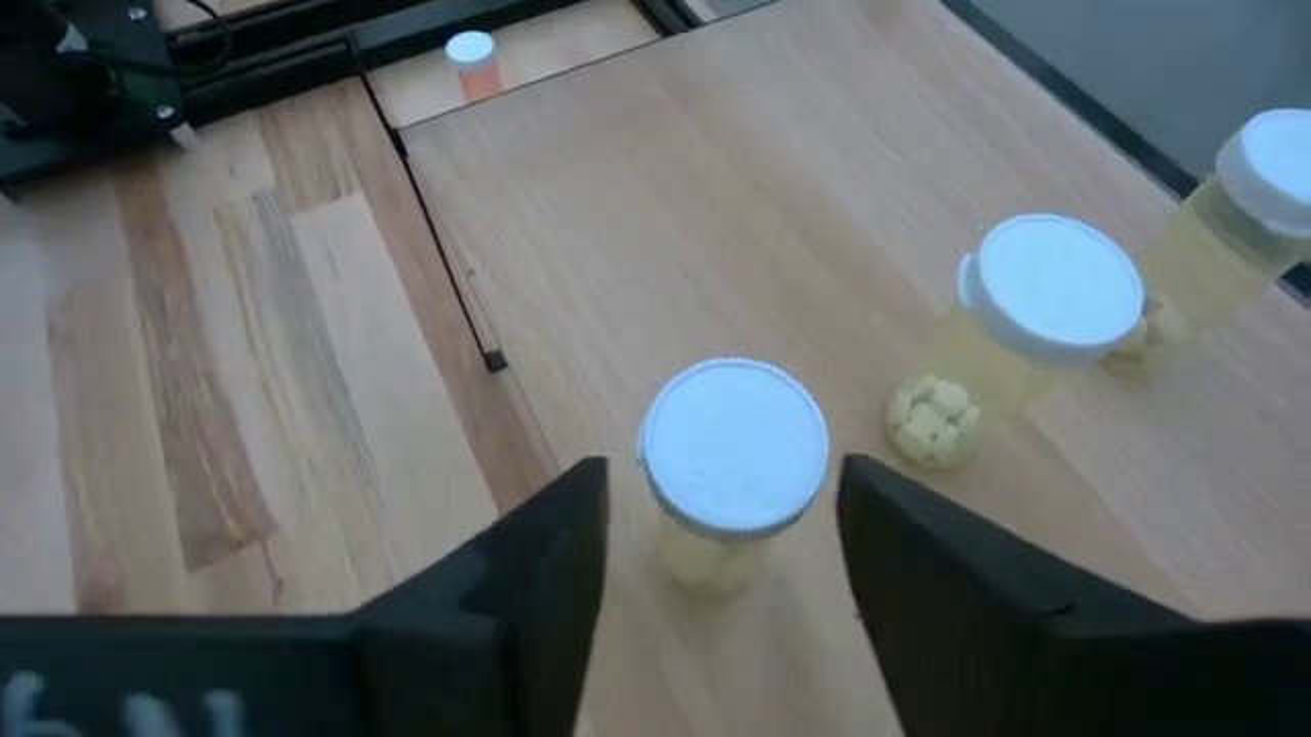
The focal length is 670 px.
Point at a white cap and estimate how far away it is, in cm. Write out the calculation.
Location: (734, 430)
Endpoints: (652, 407), (818, 490)
Span in the image = sqrt((818 - 652)^2 + (490 - 407)^2) = 186 px
True span: about 2.6 cm
Depth = focal length * true span / span in the image = 670 * 2.6 / 186 = 9.4 cm
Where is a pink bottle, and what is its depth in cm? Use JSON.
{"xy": [472, 48], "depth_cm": 36.3}
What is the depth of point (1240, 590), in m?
0.141
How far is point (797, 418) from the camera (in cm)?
9.4
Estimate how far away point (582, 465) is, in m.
0.100
